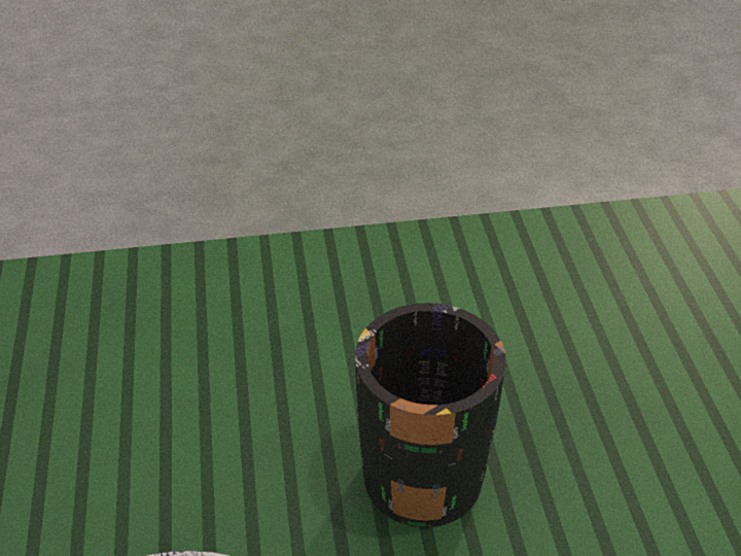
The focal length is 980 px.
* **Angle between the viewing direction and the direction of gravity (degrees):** 47°
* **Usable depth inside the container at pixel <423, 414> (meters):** 0.070 m
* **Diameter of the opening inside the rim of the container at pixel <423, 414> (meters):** 0.045 m
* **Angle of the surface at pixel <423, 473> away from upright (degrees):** 2°
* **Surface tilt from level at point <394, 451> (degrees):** 88°
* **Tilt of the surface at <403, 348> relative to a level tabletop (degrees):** 89°
